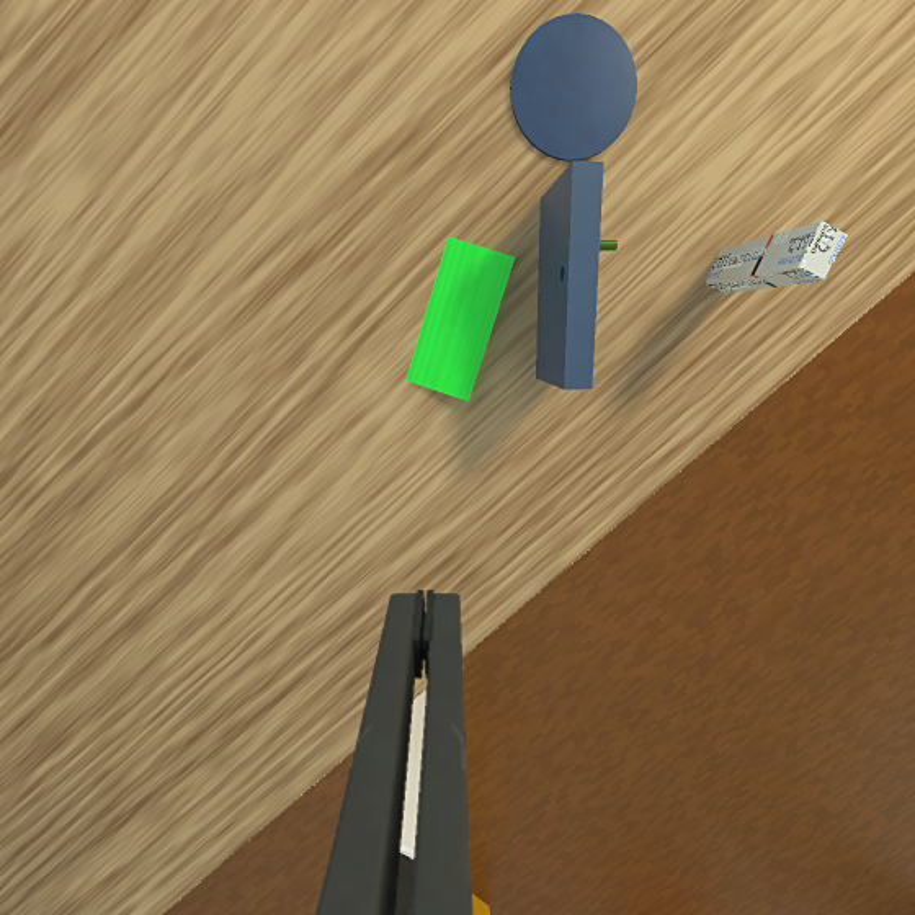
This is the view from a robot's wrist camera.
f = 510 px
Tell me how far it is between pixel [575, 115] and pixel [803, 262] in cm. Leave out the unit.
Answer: 21.3
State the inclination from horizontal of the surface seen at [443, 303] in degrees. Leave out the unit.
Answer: 13
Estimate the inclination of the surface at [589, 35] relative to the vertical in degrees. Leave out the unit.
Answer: 90
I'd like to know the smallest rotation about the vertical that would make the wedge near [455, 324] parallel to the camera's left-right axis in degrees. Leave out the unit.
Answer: 72
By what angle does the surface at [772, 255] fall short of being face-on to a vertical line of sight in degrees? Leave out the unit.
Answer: 90
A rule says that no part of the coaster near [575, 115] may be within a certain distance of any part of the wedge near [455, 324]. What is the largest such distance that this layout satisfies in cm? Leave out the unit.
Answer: 8.5
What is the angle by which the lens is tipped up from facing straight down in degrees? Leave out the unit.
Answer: 14
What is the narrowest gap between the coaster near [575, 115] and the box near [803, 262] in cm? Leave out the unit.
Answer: 13.1
